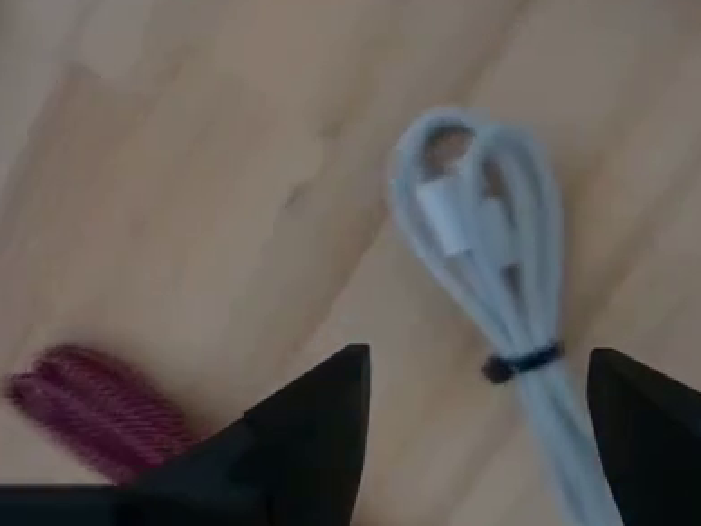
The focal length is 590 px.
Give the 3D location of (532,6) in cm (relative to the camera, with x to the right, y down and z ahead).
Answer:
(4.2, -6.0, 13.3)

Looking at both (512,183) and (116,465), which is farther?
(116,465)

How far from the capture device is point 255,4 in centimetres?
15.0

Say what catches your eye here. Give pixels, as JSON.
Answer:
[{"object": "white cable", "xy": [490, 291]}]

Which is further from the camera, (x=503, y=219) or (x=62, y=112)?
(x=62, y=112)

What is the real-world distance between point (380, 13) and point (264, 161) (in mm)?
46

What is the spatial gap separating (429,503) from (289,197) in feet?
0.292

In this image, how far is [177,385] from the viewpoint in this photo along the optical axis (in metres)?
0.169

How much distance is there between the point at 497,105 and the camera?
0.138 meters

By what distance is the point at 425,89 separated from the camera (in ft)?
0.466

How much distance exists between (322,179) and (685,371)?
0.102 meters

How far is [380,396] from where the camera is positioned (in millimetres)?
154

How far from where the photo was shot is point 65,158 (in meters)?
0.169

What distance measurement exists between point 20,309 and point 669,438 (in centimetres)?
17.2

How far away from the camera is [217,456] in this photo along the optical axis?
67mm

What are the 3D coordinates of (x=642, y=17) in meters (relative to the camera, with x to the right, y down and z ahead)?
(0.067, -0.057, 0.127)

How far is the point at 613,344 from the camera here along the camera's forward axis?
5.39 inches
